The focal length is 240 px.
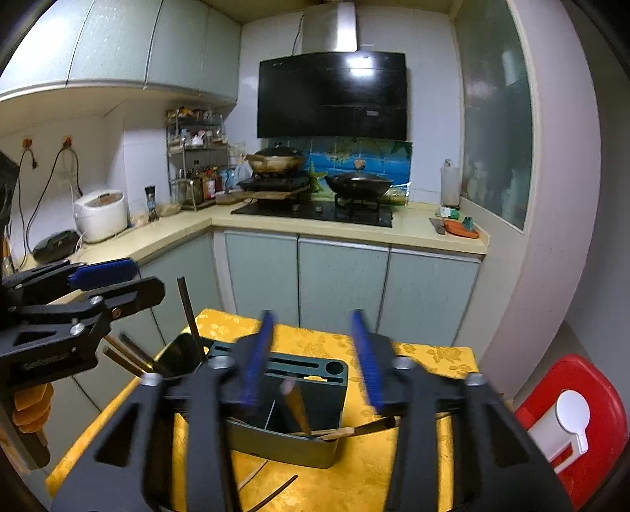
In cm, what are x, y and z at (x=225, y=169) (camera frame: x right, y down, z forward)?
(-56.9, -58.4, 143.6)

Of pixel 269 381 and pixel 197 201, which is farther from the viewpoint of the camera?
pixel 197 201

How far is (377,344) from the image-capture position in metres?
0.093

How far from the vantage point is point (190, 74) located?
2.934ft

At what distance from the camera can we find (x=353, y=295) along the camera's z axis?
3.293 ft

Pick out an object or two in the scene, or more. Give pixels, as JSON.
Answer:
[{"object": "brown-handled utensil", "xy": [295, 409]}]

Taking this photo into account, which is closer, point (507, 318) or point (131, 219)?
point (507, 318)

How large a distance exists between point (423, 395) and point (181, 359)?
299mm

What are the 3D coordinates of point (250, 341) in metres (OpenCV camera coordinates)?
(-0.026, 0.034, 0.095)

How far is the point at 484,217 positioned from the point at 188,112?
1.570 metres

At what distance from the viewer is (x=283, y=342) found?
49.1cm

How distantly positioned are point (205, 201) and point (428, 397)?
146.0 centimetres

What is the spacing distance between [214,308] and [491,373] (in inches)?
51.94

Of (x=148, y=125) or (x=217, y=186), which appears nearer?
(x=148, y=125)

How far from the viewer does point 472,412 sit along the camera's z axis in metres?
0.053

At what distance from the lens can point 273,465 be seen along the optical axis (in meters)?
0.242

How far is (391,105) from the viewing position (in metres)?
1.023

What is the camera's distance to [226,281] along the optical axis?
119.4 centimetres
